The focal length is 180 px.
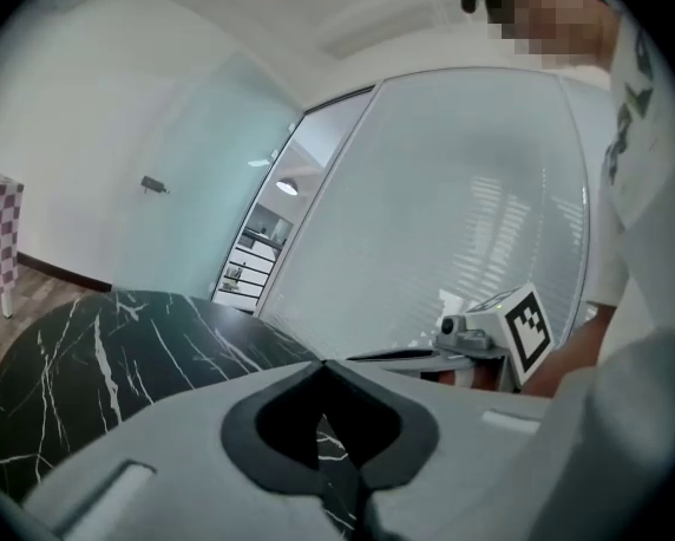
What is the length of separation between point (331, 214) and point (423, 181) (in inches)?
16.85

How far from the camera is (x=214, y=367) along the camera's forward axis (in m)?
0.327

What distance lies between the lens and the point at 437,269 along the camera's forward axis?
0.524 m

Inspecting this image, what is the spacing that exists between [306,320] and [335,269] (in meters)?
0.257

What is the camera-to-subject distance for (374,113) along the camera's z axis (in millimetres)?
876

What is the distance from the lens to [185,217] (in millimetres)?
1159

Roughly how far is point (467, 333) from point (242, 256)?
2.312 metres

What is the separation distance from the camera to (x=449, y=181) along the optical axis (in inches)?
22.07

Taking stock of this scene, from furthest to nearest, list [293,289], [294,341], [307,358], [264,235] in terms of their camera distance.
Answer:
[264,235] → [293,289] → [294,341] → [307,358]

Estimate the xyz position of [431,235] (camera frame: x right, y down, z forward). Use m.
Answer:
(0.313, -0.117, 0.559)

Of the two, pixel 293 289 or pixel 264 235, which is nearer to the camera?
pixel 293 289

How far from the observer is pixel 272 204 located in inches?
88.13

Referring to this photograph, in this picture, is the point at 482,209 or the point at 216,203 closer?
the point at 482,209

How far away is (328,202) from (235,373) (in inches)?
32.02

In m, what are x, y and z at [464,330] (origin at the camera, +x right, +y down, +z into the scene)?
(0.128, 0.059, 0.155)

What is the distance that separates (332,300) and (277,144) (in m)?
1.705

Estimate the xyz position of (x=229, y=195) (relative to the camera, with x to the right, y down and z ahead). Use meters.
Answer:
(-0.962, -0.688, 1.378)

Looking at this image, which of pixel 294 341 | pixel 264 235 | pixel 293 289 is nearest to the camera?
pixel 294 341

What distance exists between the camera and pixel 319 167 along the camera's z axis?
7.285 ft

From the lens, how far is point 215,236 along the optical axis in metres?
1.411

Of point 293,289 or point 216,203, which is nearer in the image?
point 293,289

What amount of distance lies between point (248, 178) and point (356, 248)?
1.406 metres

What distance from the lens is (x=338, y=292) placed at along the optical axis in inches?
27.59
